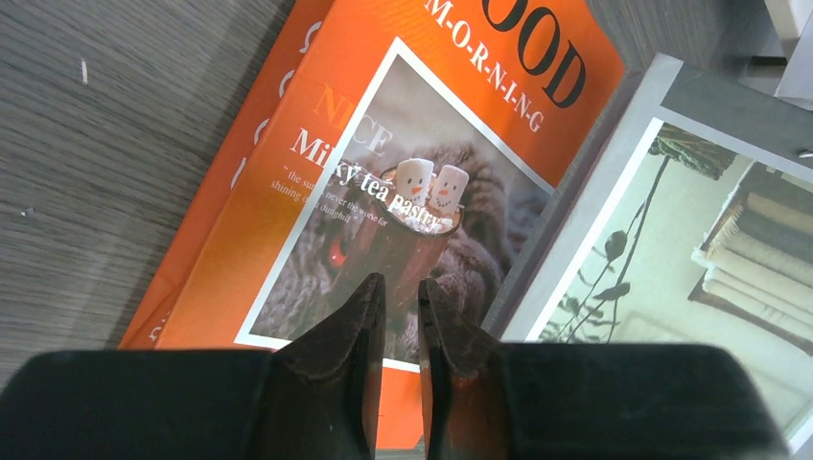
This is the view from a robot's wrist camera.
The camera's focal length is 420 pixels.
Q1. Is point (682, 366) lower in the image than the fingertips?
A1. Yes.

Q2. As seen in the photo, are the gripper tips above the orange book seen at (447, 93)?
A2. No.

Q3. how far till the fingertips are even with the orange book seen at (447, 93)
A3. 8.4 cm.

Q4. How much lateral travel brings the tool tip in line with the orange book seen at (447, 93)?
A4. 2.1 cm right.

